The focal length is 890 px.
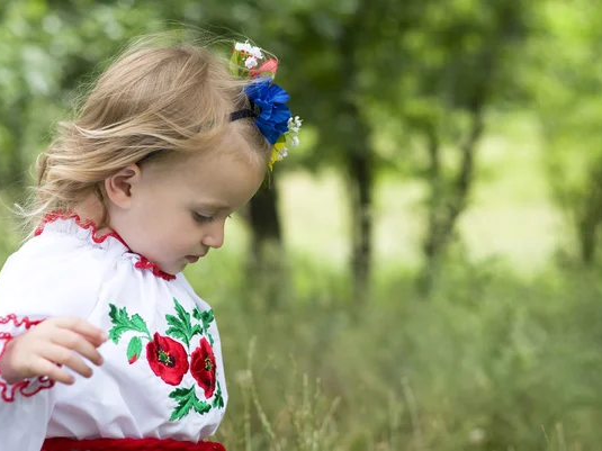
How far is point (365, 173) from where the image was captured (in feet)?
25.8

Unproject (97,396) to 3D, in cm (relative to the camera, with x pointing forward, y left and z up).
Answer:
(162, 37, -31)

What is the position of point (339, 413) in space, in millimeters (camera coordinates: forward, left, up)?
(4081, -175, -860)

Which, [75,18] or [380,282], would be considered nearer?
[75,18]

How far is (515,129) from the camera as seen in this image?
982 centimetres

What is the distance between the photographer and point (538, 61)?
27.4ft

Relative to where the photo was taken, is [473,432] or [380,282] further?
[380,282]

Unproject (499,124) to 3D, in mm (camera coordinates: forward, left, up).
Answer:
(8842, -1959, 1002)

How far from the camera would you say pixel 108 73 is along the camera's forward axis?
1.88 meters

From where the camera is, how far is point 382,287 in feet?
27.4

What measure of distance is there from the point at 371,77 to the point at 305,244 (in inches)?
318

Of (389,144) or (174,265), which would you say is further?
(389,144)

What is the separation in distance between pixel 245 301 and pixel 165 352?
3.27 metres

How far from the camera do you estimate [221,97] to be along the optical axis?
1826mm

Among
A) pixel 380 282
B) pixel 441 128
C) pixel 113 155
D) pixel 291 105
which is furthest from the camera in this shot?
pixel 380 282

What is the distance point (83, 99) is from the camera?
2.11 m

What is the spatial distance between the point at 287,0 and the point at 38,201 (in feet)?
11.8

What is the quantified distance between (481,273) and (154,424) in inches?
132

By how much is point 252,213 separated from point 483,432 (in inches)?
150

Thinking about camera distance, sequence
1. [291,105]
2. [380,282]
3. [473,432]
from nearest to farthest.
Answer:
[473,432] < [291,105] < [380,282]

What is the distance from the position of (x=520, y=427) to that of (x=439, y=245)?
8.22 feet

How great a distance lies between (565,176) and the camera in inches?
397

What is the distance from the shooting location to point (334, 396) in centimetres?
423
